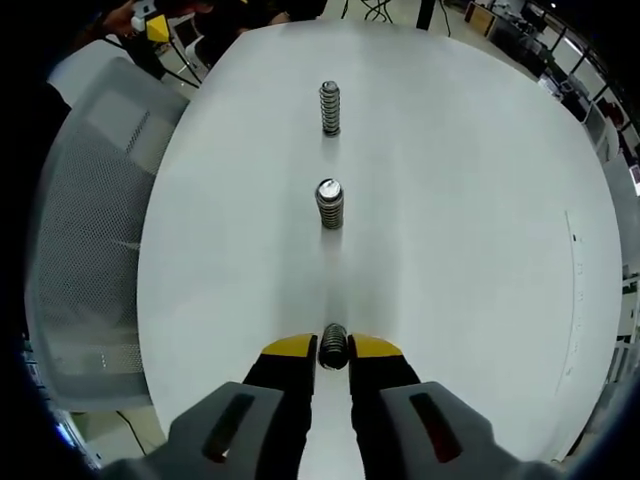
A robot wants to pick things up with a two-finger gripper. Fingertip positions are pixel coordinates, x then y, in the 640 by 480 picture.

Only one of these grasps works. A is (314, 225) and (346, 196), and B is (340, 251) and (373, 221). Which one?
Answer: A

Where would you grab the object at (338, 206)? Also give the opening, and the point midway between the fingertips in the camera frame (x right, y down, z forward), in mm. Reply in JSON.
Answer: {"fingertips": [[302, 212], [359, 208]], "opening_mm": 37, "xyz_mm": [2, -22, 136]}

